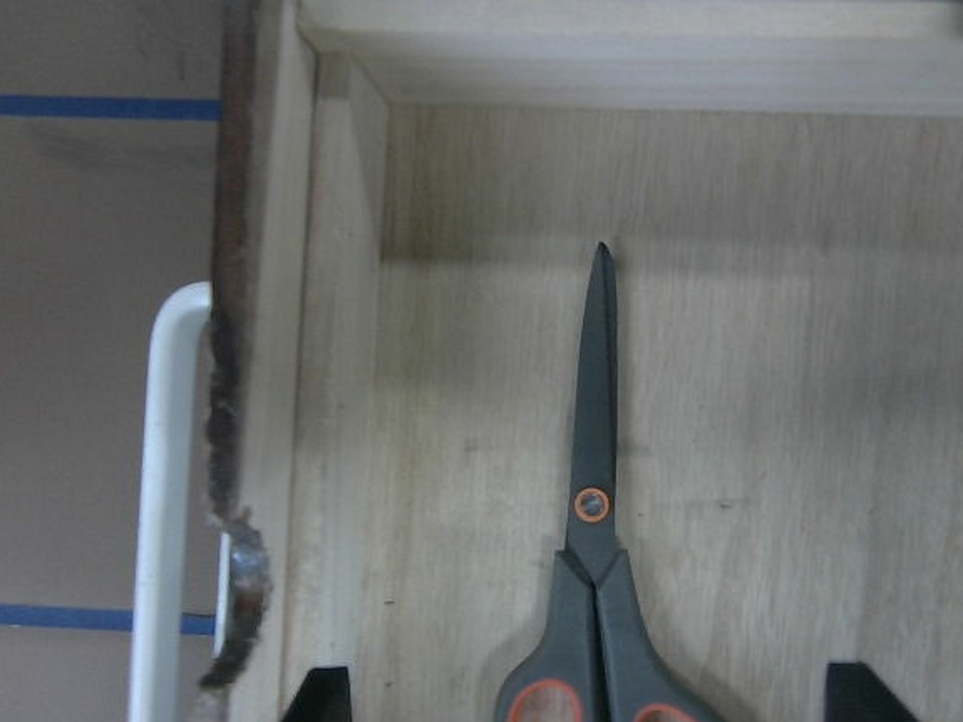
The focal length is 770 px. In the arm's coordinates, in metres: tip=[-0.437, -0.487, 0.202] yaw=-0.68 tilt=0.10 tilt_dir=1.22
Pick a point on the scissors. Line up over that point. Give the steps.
Scissors: pixel (593, 657)
Spot straight below the gripper: (570, 587)
Offset right in the picture ≈ 0.007 m
Offset up in the picture ≈ -0.021 m
Picture right, in the arm's axes = (cos(yaw), sin(yaw)) = (cos(-0.68), sin(-0.68)) = (0.778, -0.629)
Picture up, in the arm's axes = (-sin(yaw), cos(yaw)) = (0.629, 0.778)
Move = offset right × picture right + offset up × picture up = 0.007 × (0.778, -0.629) + (-0.021) × (0.629, 0.778) = (-0.008, -0.021) m
New position = tip + move = (-0.437, -0.487) + (-0.008, -0.021) = (-0.445, -0.508) m
Distance to move = √((-0.008)² + (-0.021)²) = 0.022 m
Lined up already (within 0.02 m)? 0.022 ≥ 0.02, so no
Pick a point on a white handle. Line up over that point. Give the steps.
White handle: pixel (185, 314)
Spot straight below the gripper: (570, 587)
Offset right in the picture ≈ -0.112 m
Offset up in the picture ≈ 0.084 m
Picture right, in the arm's axes = (cos(yaw), sin(yaw)) = (cos(-0.68), sin(-0.68)) = (0.778, -0.629)
Picture up, in the arm's axes = (-sin(yaw), cos(yaw)) = (0.629, 0.778)
Move = offset right × picture right + offset up × picture up = -0.112 × (0.778, -0.629) + 0.084 × (0.629, 0.778) = (-0.034, 0.136) m
New position = tip + move = (-0.437, -0.487) + (-0.034, 0.136) = (-0.471, -0.351) m
Distance to move = √((-0.034)² + 0.136²) = 0.140 m
Lined up already (within 0.02 m)? 0.140 ≥ 0.02, so no
